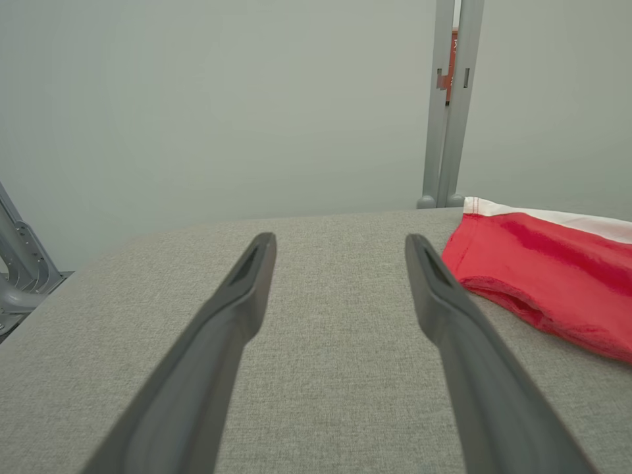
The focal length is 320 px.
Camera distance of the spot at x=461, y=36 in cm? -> 53.8 centimeters.
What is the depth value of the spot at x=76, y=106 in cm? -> 63.7 centimeters.
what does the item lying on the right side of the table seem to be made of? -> it looks like it's made of soft fabric.
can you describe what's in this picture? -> two dark gripper fingers reach over a grey textured surface with a folded red and white cloth on the right, and there are pale panels and metal posts behind it.
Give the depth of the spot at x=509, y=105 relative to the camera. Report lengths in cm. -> 59.3 centimeters.
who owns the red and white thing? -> i can't tell who owns it from the photo.
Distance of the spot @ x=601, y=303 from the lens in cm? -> 22.3 centimeters.
